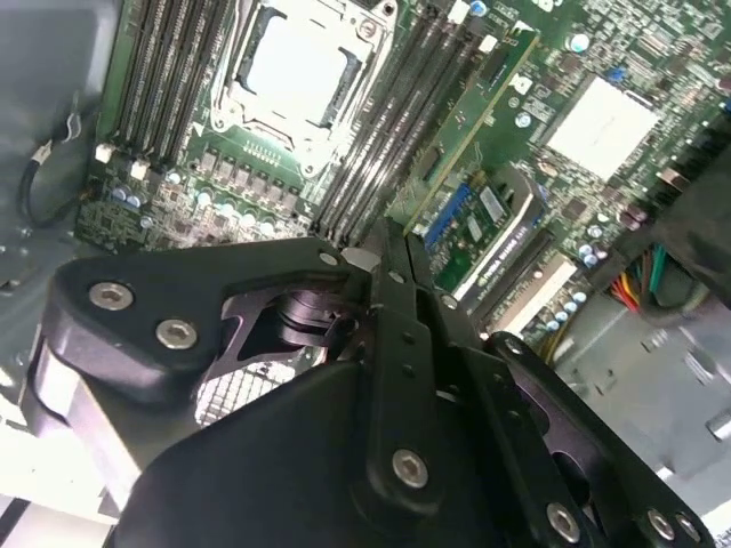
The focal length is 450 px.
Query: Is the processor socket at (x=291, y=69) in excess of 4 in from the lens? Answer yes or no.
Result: Yes
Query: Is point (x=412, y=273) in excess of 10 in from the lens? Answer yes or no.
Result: No
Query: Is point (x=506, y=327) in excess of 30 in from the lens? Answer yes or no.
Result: No
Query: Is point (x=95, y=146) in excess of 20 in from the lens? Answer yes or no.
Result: No
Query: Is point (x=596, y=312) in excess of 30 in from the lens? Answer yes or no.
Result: No
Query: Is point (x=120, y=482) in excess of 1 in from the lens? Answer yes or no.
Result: Yes
